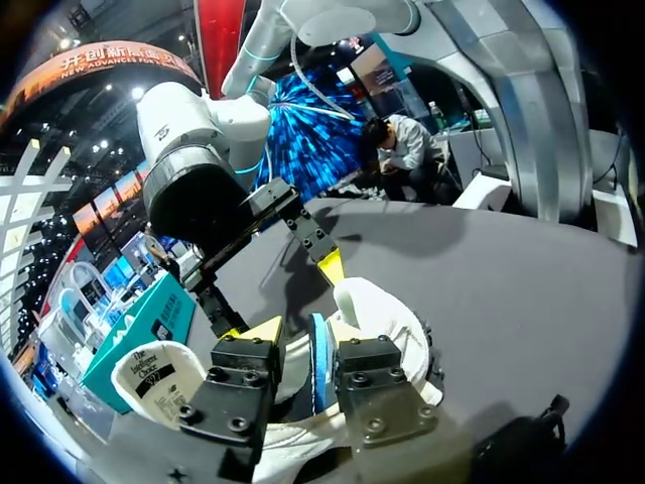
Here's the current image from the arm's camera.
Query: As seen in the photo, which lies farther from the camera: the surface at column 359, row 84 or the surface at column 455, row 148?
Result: the surface at column 359, row 84
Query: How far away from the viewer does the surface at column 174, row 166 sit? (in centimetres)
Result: 10.7cm
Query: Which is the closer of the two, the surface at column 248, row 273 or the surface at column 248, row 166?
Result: the surface at column 248, row 166
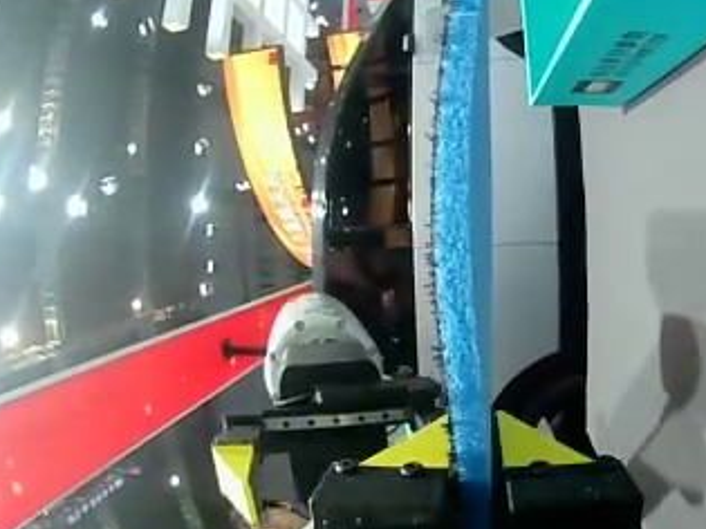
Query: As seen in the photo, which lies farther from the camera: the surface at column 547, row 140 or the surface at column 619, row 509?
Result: the surface at column 547, row 140
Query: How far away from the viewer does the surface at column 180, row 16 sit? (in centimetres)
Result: 594.3cm
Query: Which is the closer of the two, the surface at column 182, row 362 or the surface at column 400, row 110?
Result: the surface at column 400, row 110
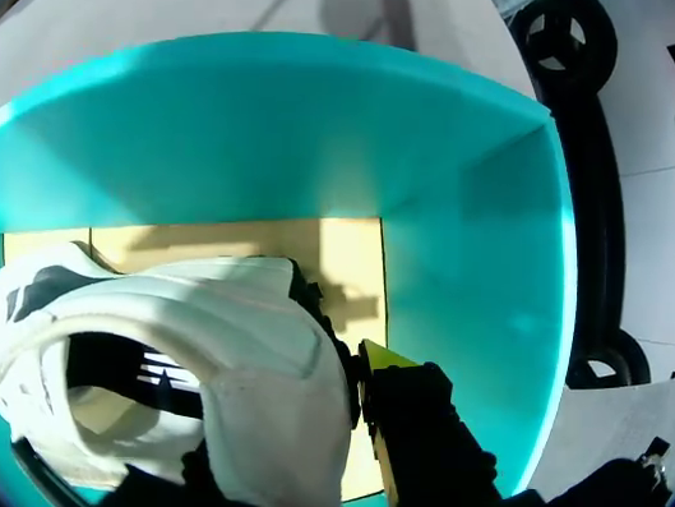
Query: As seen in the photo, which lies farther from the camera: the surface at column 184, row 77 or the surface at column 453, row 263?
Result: the surface at column 453, row 263
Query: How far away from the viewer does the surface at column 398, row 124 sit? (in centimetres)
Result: 6.5cm
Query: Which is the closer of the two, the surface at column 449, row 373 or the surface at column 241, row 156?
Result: the surface at column 241, row 156
